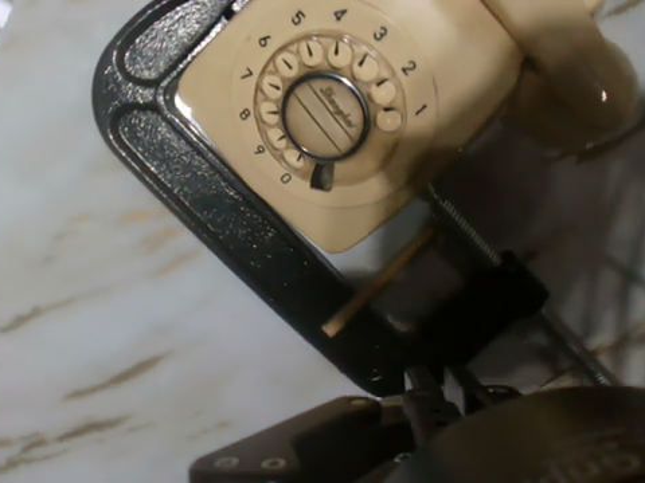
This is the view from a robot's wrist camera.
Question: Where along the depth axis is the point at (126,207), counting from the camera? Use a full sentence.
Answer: The scene depth at the point at (126,207) is 38.4 cm.

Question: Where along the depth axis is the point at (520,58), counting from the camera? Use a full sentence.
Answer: The scene depth at the point at (520,58) is 29.2 cm.

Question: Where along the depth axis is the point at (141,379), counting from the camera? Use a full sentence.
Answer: The scene depth at the point at (141,379) is 40.2 cm.

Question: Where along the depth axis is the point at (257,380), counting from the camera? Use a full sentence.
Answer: The scene depth at the point at (257,380) is 40.8 cm.

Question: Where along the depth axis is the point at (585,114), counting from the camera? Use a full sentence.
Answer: The scene depth at the point at (585,114) is 29.8 cm.

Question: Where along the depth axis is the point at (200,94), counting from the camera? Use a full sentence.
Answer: The scene depth at the point at (200,94) is 33.2 cm.

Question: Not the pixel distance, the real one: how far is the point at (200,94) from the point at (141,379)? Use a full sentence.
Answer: The real-world distance between the point at (200,94) and the point at (141,379) is approximately 19.2 cm.

